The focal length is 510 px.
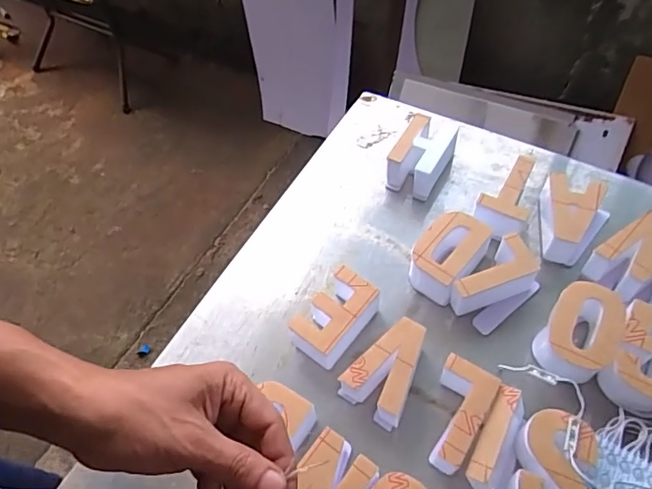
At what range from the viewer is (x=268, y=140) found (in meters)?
1.77

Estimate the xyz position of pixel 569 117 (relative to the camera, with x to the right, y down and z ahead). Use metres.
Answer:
(0.598, -0.311, 1.258)

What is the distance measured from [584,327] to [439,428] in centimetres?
18.1

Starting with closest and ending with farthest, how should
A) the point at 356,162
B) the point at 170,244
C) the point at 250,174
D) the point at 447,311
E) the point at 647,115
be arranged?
the point at 447,311 → the point at 356,162 → the point at 647,115 → the point at 170,244 → the point at 250,174

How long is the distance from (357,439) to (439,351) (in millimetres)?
116

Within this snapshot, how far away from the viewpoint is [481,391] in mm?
443

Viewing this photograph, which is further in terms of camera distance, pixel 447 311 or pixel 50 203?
pixel 50 203

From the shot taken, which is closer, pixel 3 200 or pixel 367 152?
pixel 367 152

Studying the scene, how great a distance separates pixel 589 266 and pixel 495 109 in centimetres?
91.5

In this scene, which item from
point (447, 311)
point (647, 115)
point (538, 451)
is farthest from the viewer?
point (647, 115)

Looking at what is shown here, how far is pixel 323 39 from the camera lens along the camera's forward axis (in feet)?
5.34

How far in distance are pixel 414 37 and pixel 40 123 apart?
1503 millimetres

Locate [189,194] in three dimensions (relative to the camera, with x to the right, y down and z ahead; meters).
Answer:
(-0.446, -0.163, 1.674)

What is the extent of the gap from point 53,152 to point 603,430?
1.94 m

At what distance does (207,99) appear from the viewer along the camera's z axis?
189.1 centimetres

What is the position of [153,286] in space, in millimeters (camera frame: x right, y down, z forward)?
(-490, 120, 1453)

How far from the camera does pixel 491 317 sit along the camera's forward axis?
0.51 m

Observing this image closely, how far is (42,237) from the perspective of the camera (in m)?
1.62

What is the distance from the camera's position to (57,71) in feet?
7.21

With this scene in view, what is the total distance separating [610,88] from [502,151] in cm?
76.8

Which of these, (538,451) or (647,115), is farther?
(647,115)

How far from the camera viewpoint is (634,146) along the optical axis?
47.81 inches

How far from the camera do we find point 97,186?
1747mm
